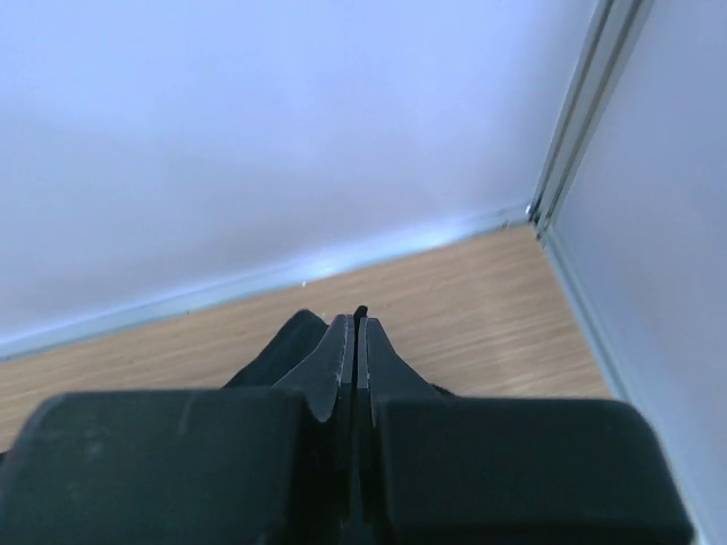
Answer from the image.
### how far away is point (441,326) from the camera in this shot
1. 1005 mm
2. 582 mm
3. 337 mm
2

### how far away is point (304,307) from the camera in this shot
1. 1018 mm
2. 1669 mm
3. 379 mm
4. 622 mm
4

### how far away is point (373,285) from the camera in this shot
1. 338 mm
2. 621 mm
2

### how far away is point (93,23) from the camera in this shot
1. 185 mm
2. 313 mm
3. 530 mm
2

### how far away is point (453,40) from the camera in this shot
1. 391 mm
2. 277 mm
1

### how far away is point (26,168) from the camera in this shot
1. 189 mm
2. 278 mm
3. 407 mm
3

